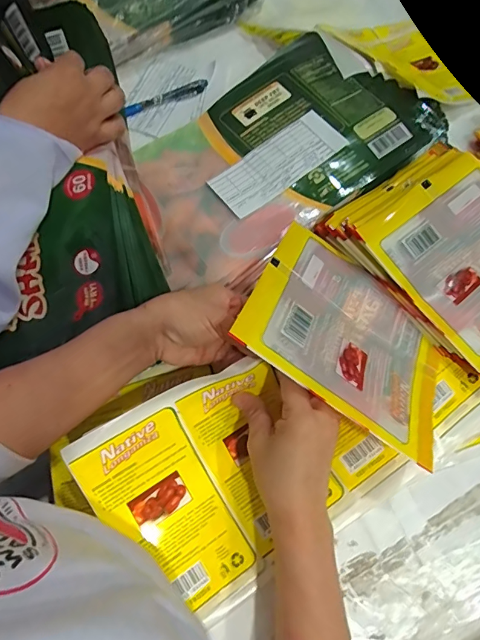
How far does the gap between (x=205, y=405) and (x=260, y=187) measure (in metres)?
0.224

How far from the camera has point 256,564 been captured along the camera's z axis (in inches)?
13.13

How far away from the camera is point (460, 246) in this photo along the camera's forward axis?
1.371ft

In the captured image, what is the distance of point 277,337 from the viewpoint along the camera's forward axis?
321 mm

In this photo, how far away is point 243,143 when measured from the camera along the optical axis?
458 mm

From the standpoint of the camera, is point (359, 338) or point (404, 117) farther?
point (404, 117)

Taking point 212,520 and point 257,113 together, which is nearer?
point 212,520

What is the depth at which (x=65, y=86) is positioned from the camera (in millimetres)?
375

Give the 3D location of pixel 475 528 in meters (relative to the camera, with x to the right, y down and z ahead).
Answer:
(0.190, 0.168, 0.354)

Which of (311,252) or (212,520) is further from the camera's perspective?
(311,252)

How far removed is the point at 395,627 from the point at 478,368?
0.215 m

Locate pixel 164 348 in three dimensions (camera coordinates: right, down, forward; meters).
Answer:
(-0.059, 0.022, 0.339)

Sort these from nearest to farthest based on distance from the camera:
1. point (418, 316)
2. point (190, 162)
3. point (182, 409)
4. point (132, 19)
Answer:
point (182, 409) → point (418, 316) → point (190, 162) → point (132, 19)

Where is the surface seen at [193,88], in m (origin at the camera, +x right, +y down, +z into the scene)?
(-0.057, -0.282, 0.534)

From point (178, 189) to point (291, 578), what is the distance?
35.2cm

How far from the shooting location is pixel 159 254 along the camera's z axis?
424mm

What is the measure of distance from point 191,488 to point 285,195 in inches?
11.19

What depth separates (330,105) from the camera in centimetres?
46.7

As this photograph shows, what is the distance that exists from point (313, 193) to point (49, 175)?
0.245m

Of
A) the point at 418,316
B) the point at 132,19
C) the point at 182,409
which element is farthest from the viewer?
the point at 132,19

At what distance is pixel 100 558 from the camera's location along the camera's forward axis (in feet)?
0.834

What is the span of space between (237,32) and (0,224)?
1.399 feet

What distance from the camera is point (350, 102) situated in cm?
46.9
